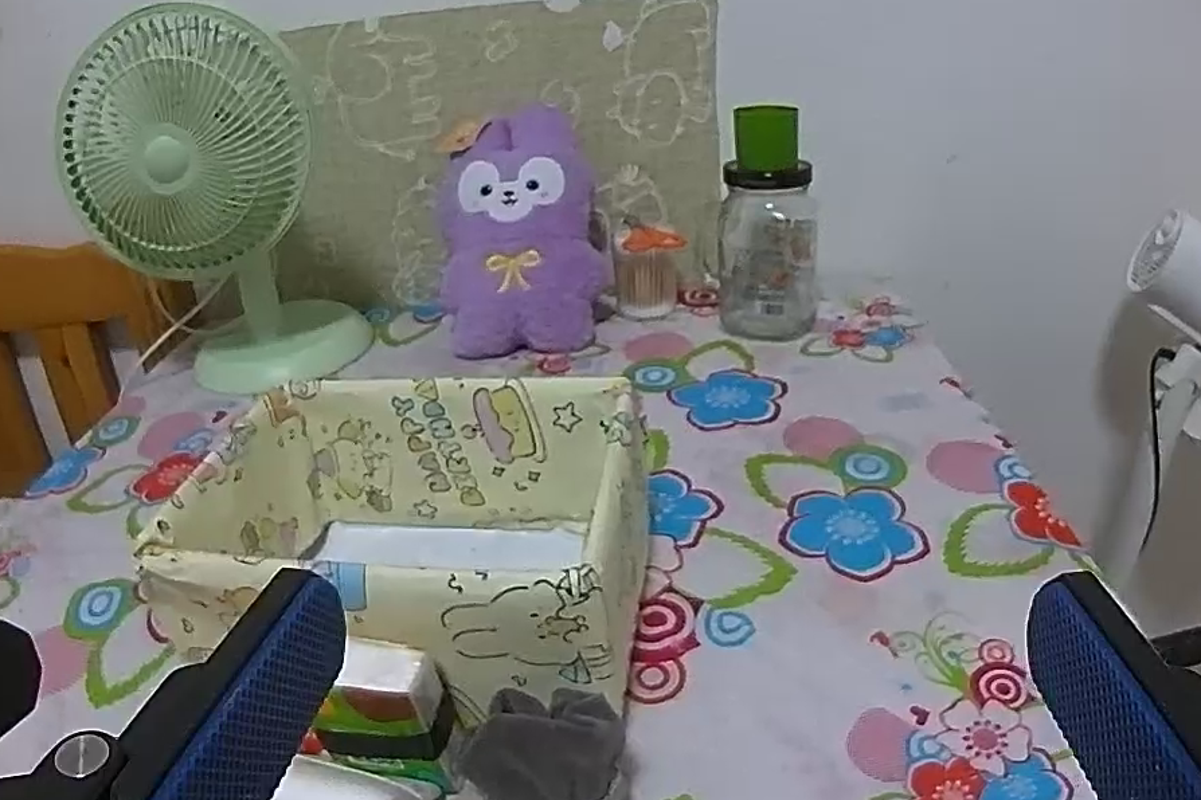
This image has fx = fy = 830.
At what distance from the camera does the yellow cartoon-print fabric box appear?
It's 41.0 cm away.

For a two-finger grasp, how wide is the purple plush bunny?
12.3 cm

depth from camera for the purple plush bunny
Approximately 66.3 cm.

